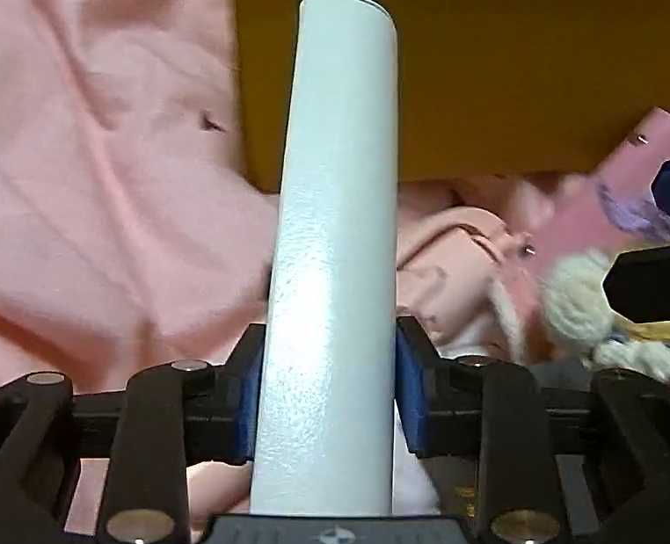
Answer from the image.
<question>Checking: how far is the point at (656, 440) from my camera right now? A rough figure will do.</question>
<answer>Depth: 0.08 metres.</answer>
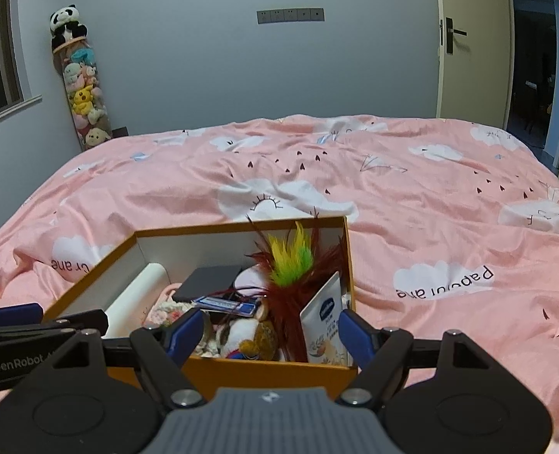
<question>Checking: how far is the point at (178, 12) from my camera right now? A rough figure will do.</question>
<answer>Depth: 1.39 metres.</answer>
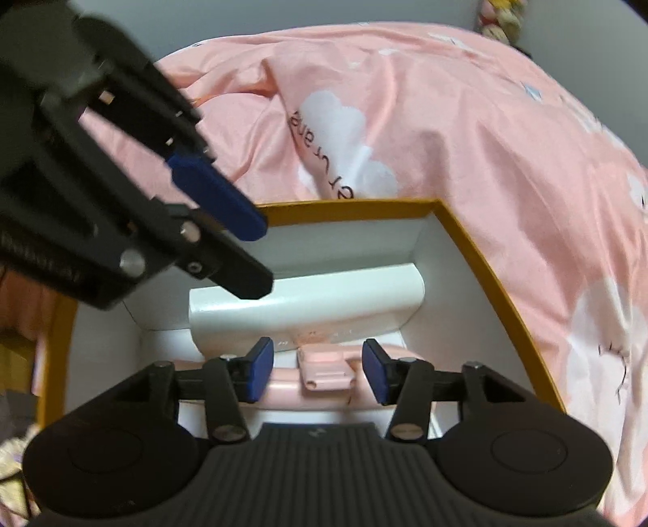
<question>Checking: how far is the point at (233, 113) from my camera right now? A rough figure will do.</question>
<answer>Depth: 0.26 metres.</answer>
